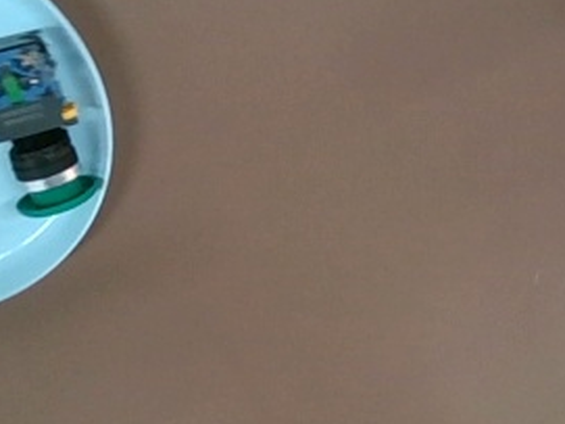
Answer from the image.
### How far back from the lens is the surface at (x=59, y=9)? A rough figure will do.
377 millimetres

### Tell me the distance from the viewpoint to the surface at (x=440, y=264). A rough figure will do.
476 millimetres

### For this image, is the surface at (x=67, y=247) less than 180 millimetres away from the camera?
nope

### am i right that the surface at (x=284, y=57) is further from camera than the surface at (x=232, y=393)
nope

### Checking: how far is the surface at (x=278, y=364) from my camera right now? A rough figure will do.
484 millimetres

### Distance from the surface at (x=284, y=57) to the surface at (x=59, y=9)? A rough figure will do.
107 millimetres

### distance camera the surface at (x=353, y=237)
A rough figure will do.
456 millimetres

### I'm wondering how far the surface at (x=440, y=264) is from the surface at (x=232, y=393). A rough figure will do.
146 millimetres

